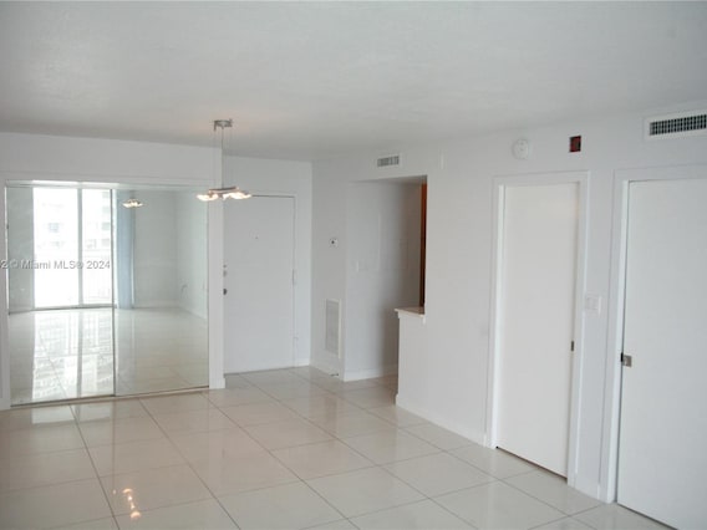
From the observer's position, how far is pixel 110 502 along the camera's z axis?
389 centimetres

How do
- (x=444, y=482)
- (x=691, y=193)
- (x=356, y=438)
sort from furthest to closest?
(x=356, y=438) > (x=444, y=482) > (x=691, y=193)

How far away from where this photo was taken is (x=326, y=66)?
3.10 m

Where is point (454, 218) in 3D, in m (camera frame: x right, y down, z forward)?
(0.92, -0.43, 5.39)

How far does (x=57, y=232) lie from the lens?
592 centimetres

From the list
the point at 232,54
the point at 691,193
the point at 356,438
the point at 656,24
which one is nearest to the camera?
the point at 656,24

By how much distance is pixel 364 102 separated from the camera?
398 cm

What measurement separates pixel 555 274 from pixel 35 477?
411 centimetres

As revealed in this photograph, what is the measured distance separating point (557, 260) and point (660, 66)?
1831 mm

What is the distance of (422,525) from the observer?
3684mm

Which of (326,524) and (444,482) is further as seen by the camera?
(444,482)

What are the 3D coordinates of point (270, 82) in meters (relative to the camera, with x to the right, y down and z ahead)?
(-0.49, -1.07, 3.47)

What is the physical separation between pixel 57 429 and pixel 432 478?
10.9ft

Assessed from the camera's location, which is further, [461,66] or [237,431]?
[237,431]

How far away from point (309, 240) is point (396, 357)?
1.89m

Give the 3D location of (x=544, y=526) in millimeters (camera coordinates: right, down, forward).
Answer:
(1195, 1638, 3709)

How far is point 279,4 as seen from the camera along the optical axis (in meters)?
2.26

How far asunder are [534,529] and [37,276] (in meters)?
5.01

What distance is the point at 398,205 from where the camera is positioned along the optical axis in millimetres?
7341

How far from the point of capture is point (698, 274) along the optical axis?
363 cm

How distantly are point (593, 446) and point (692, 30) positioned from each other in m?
2.86

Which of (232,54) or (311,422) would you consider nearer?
(232,54)

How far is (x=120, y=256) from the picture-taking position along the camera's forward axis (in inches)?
245
